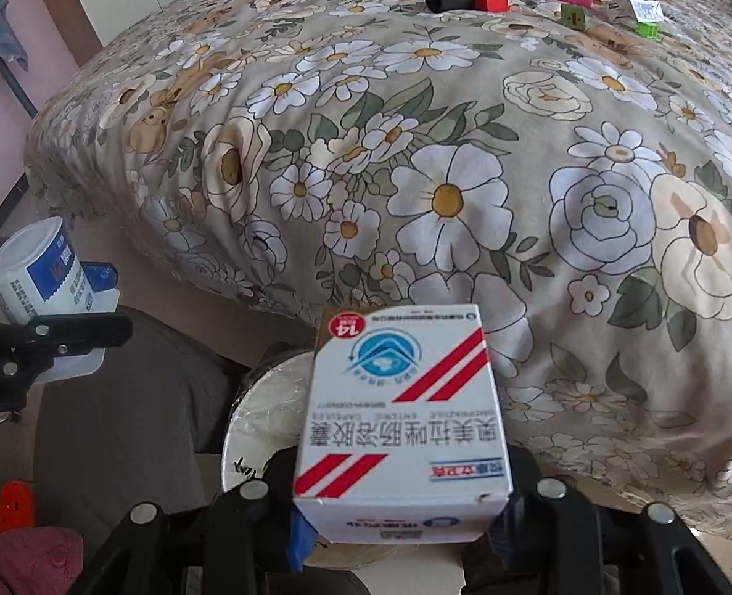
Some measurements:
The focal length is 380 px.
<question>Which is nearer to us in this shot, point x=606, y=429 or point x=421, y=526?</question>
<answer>point x=421, y=526</answer>
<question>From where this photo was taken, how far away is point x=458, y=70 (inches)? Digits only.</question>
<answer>9.3</answer>
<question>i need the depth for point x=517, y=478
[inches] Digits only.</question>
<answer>2.9</answer>
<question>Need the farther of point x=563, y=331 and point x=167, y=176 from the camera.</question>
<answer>point x=167, y=176</answer>
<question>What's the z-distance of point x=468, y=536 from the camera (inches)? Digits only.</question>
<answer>3.0</answer>
